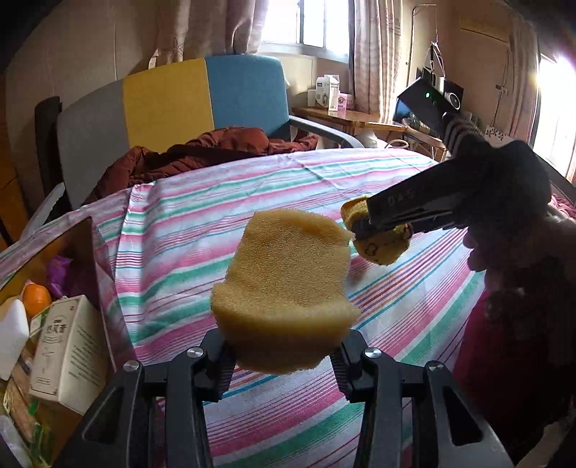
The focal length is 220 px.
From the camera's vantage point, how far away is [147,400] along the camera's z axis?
56 mm

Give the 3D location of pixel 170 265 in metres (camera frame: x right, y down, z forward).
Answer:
(-0.121, 0.016, 0.216)

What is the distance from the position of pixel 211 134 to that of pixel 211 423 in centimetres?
62.9

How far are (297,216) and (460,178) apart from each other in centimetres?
9.2

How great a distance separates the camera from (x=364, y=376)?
0.069 metres

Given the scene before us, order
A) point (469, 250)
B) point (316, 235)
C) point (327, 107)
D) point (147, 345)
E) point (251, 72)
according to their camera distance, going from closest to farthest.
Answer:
point (316, 235)
point (147, 345)
point (469, 250)
point (251, 72)
point (327, 107)

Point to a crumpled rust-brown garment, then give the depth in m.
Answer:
(215, 147), 0.495 m

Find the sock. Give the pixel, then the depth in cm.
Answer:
[381, 245], 18.7 cm

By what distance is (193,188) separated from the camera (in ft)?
1.159

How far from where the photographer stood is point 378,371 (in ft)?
0.213

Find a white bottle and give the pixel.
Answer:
(13, 334)

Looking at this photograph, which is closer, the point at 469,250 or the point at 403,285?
the point at 403,285

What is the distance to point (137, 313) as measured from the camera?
18.0 centimetres

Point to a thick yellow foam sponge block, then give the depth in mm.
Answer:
(288,284), 85 mm

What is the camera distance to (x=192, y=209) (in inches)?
11.90

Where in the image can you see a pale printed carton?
(61, 345)

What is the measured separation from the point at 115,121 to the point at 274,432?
105.5 cm

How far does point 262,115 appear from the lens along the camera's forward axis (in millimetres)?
869

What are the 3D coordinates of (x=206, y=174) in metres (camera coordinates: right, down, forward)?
(-0.151, -0.152, 0.398)

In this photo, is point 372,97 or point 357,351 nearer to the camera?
point 357,351

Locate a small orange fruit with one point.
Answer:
(36, 298)

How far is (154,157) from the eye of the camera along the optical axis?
487 millimetres

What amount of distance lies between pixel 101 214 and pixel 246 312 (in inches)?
15.80
